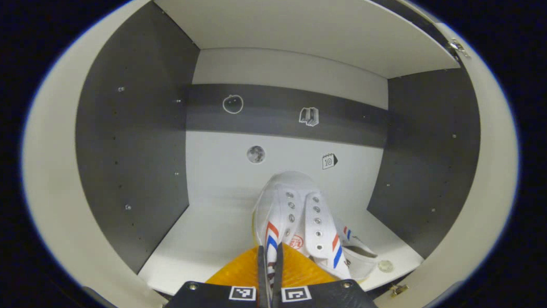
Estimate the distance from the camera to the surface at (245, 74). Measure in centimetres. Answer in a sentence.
The z-distance from the camera to the surface at (245, 74) is 29.8 centimeters.
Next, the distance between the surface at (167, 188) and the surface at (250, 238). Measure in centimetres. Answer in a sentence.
Going straight from the surface at (167, 188) to the surface at (250, 238) covers 18.5 centimeters.
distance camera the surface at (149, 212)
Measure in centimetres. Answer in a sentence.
The surface at (149, 212) has a depth from the camera of 18.4 centimeters.
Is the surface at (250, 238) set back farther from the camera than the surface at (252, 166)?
no
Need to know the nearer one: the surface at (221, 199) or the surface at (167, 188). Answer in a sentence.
Comparing how far the surface at (221, 199) and the surface at (167, 188) are from the camera, the nearer is the surface at (167, 188).
